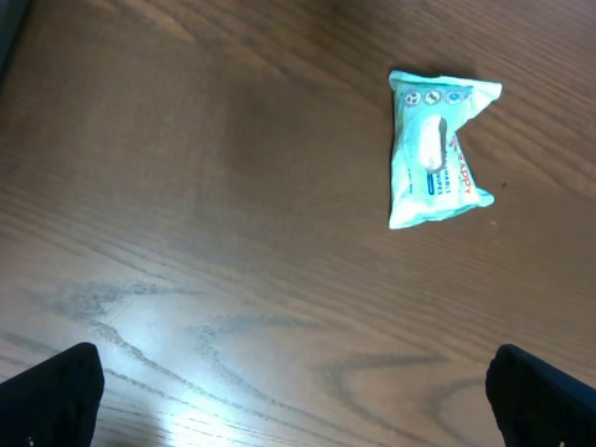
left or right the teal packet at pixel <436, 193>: right
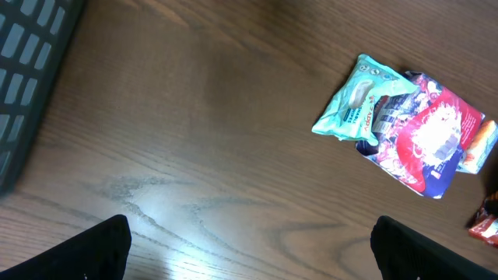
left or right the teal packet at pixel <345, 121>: right
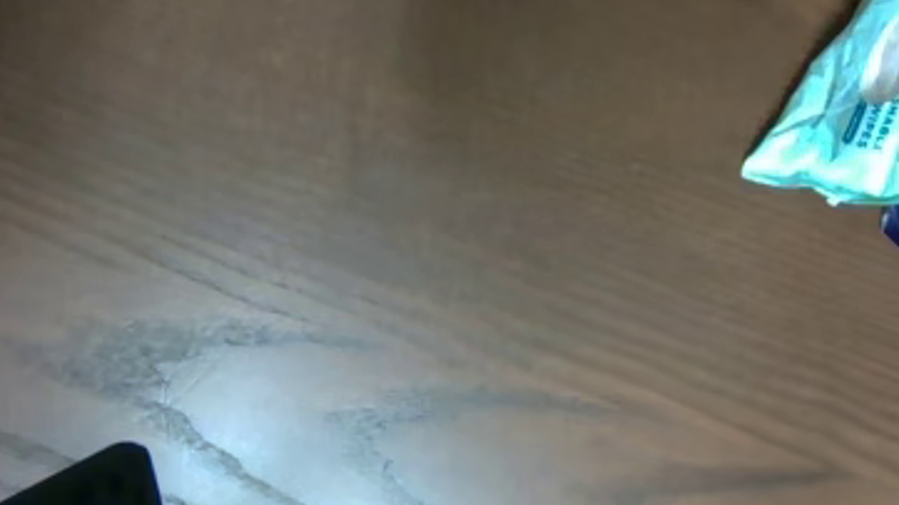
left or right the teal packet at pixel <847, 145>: right
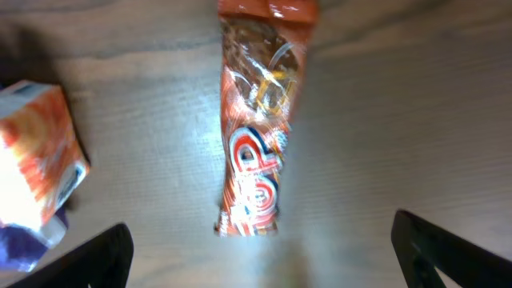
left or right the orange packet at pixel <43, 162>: left
